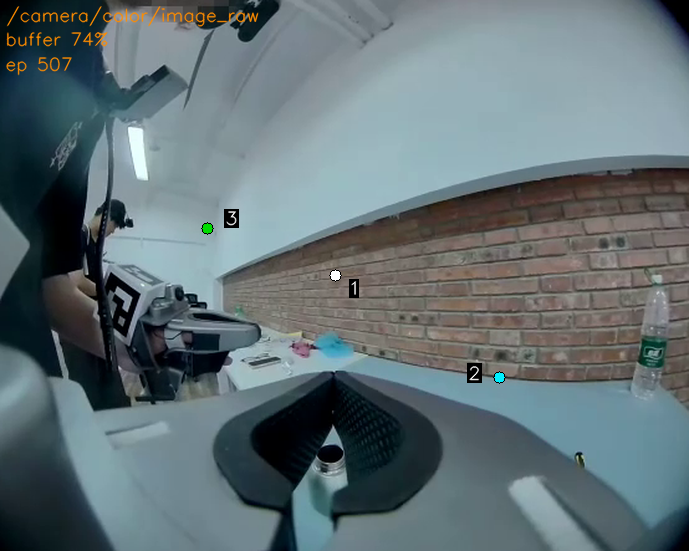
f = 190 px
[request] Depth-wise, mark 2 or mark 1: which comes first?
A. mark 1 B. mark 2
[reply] B
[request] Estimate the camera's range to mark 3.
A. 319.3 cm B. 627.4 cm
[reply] A
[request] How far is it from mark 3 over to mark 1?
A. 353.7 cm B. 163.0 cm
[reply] A
